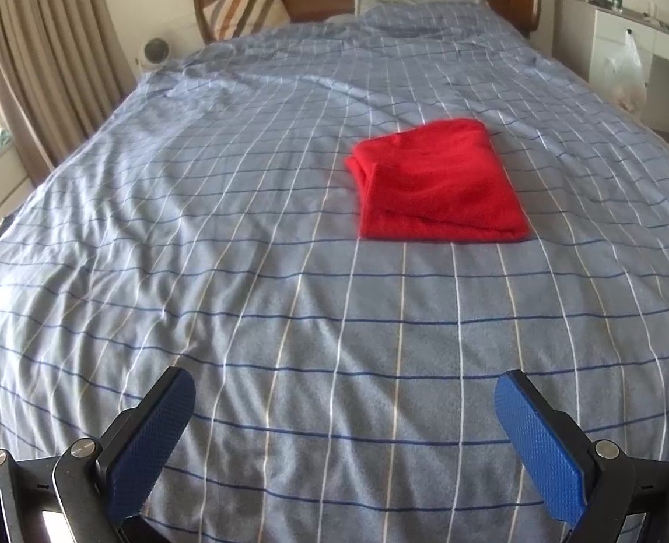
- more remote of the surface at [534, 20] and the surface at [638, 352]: surface at [534, 20]
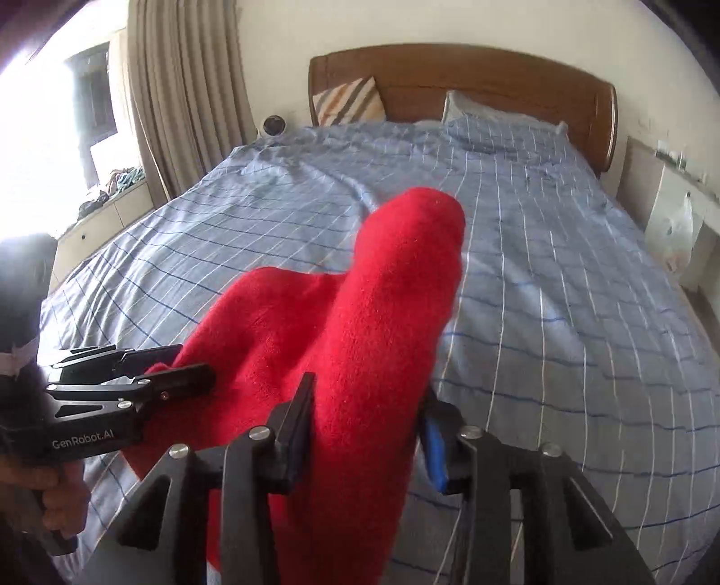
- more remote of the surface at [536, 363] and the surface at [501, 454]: surface at [536, 363]
